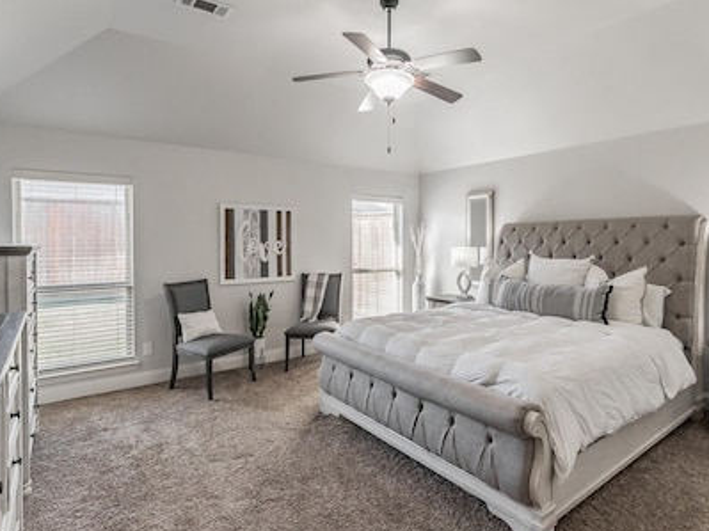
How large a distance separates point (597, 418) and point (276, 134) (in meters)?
4.10

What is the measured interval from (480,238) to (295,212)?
2.35 meters

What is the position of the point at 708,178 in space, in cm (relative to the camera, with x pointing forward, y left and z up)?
(356, -300, 74)

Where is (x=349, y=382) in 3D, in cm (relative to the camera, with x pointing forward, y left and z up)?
(334, 3, -86)

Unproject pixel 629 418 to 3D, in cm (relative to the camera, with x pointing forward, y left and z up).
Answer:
(254, -162, -89)

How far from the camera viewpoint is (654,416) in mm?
2969

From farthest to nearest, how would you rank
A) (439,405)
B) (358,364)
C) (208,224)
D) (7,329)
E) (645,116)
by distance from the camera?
1. (208,224)
2. (645,116)
3. (358,364)
4. (439,405)
5. (7,329)

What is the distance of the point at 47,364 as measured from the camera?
13.9 ft

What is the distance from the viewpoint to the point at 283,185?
214 inches

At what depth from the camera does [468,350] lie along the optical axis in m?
2.78

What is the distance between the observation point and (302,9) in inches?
120

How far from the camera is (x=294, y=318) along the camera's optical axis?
5631mm

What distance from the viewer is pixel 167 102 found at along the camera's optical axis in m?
4.20

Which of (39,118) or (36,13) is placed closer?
(36,13)

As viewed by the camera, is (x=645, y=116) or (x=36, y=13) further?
(x=645, y=116)

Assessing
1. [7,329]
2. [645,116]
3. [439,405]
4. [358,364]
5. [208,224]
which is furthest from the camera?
[208,224]

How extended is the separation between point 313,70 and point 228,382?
3.13 m

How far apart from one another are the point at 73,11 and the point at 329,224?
3497 mm

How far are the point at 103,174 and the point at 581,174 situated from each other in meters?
4.71

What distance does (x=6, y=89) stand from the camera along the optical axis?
12.1 ft

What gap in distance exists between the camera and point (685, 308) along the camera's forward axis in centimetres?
347

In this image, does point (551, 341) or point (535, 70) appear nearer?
point (551, 341)

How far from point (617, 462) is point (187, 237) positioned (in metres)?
4.28
